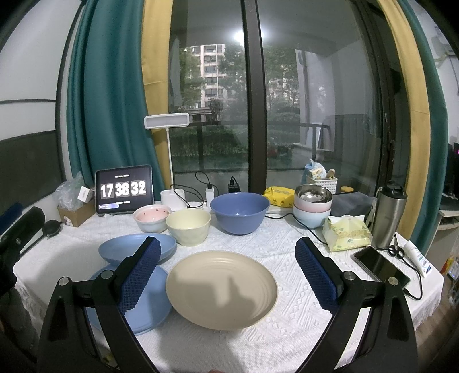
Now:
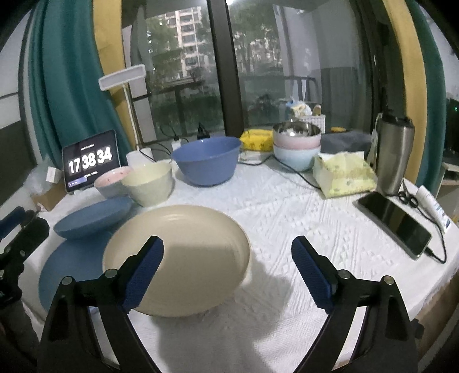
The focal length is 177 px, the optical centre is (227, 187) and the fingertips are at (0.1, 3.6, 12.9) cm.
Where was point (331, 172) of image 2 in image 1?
[337, 233]
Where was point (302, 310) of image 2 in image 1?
[310, 326]
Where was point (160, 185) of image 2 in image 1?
[202, 232]
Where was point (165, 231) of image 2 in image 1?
[210, 270]
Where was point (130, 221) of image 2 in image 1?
[182, 260]
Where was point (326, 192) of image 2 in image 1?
[331, 248]
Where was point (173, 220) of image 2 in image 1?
[216, 262]
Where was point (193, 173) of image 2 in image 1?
[227, 223]
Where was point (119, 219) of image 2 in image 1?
[167, 256]
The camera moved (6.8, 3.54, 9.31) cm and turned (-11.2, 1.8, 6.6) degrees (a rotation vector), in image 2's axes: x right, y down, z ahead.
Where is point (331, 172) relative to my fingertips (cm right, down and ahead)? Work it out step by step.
Match in image 1: (337, 233)
Lens distortion: too large to triangulate
Depth by eye ~ 26.8 cm
Right of the camera ~ 18.1 cm
Down from the camera ~ -2.7 cm
From the fingertips = (right, down, depth) - fingertips = (18.1, -2.7, 26.8) - (0.1, 3.6, 12.9) = (18.0, -6.3, 13.9) cm
Between the fingers? no
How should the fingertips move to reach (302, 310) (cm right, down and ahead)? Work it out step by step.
Match in image 1: (310, 326)
Lens distortion: too large to triangulate
Depth by eye ~ 14.0 cm
Right of the camera ~ 7.9 cm
Down from the camera ~ 12.8 cm
From the fingertips = (right, down, depth) - fingertips = (7.9, 12.8, 14.0) - (0.1, 3.6, 12.9) = (7.8, 9.2, 1.1) cm
Between the fingers? no
